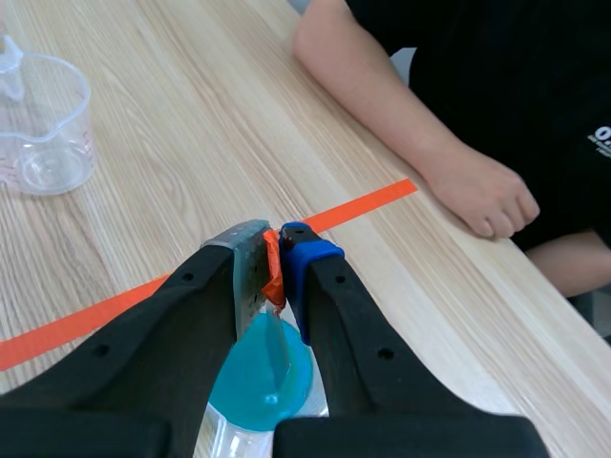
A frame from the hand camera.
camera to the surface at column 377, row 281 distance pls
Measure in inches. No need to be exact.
14 in
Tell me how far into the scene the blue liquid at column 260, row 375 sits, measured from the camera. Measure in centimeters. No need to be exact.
25 cm
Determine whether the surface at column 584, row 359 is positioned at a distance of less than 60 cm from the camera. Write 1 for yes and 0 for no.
1
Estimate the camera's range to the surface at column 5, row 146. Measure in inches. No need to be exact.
10 in
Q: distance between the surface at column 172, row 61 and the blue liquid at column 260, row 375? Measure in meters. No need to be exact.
0.40 m
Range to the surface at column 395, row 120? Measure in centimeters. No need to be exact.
44 cm
